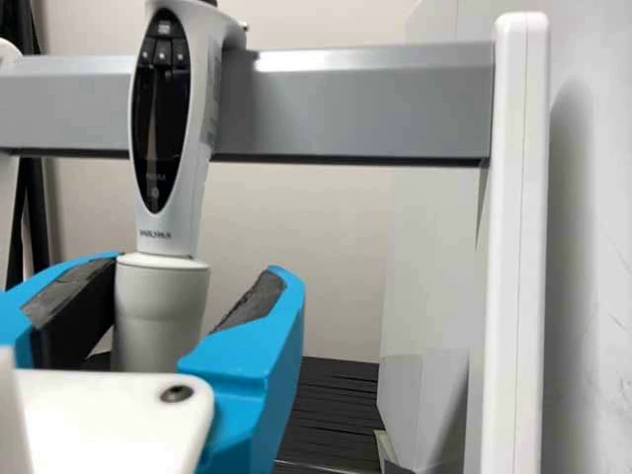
The image puts the spot at pixel (407, 219) at a depth of 0.42 m.
The image puts the spot at pixel (553, 276) at a depth of 0.20 m.
The image puts the spot at pixel (608, 243) at a depth of 0.17 m.
The image puts the spot at pixel (304, 208) at a depth of 0.89 m.
